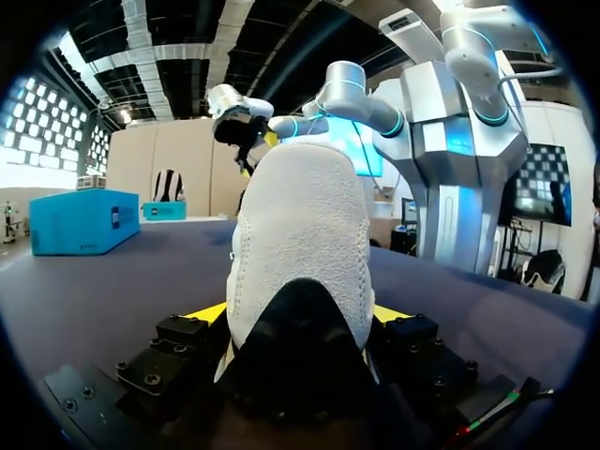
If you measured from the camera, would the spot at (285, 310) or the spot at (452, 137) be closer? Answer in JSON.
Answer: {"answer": "spot at (285, 310)"}
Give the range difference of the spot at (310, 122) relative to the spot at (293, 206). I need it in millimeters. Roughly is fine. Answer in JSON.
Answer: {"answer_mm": 676}
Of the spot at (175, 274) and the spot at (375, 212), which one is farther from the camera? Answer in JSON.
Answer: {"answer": "spot at (375, 212)"}
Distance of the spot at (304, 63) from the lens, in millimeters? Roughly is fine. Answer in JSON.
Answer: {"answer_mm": 3358}
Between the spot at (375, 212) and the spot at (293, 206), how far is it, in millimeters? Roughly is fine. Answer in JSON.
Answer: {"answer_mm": 3197}
